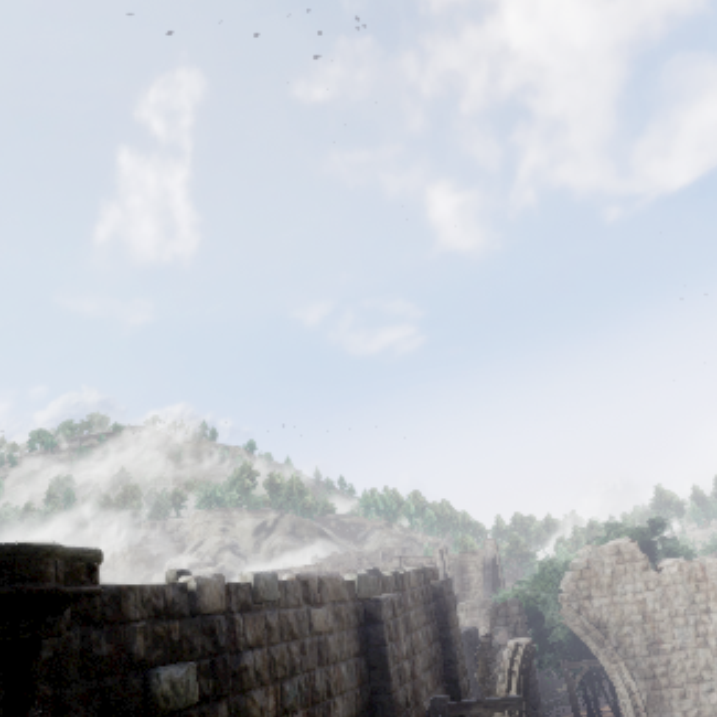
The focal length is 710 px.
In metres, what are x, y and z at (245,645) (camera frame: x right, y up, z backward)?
(-1.39, -3.39, -9.20)

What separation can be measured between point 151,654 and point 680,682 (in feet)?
58.1

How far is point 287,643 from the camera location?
1028cm

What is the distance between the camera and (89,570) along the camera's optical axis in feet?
13.8

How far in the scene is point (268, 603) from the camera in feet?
32.8

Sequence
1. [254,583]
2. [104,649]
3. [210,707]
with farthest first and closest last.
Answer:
[254,583] → [210,707] → [104,649]

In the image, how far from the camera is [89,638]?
6636 mm

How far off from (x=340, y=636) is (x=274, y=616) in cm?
245

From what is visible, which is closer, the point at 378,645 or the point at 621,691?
the point at 378,645

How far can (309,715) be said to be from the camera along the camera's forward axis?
10583mm

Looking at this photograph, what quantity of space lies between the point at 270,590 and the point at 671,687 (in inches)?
600

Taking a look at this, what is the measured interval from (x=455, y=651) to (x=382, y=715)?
563 cm

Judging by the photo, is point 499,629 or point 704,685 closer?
point 704,685

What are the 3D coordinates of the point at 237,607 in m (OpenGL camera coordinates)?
(-1.51, -2.96, -9.19)

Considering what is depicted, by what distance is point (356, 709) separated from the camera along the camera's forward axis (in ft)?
40.4

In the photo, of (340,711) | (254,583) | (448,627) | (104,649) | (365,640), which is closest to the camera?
(104,649)

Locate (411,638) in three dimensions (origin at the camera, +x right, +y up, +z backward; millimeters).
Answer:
(1066, -5717, -16013)

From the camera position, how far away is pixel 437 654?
704 inches

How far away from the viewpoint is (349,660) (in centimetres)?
1238

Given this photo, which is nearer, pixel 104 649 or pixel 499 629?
pixel 104 649

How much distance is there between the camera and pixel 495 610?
31552 millimetres

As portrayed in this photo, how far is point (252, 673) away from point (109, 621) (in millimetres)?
2840

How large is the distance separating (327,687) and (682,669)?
43.9ft
